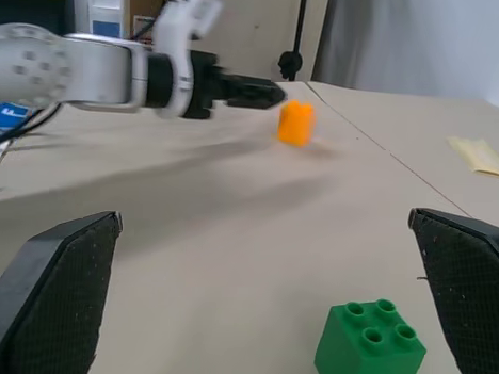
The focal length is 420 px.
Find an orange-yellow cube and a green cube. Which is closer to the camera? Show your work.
Orange-yellow cube: at (298, 116), depth ≈ 44.4 cm
Green cube: at (368, 355), depth ≈ 16.7 cm
Compare the depths: 16.7 < 44.4
Closer to the camera: green cube
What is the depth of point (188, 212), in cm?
30.8
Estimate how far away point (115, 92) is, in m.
0.320
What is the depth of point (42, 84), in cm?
28.7
